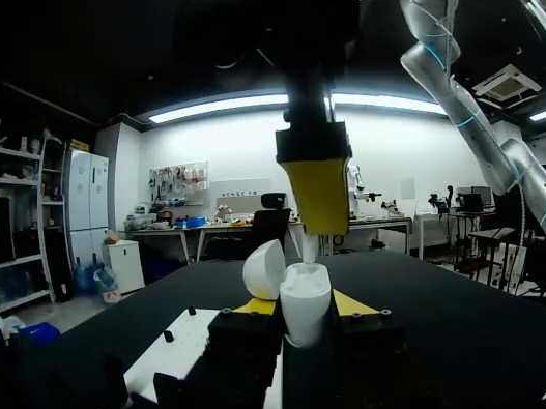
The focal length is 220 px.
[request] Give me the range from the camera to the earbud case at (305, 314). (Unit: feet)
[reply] 0.3
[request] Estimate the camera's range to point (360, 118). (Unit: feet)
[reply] 9.9
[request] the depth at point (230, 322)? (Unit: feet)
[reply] 0.2
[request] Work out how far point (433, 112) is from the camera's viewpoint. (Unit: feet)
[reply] 9.1
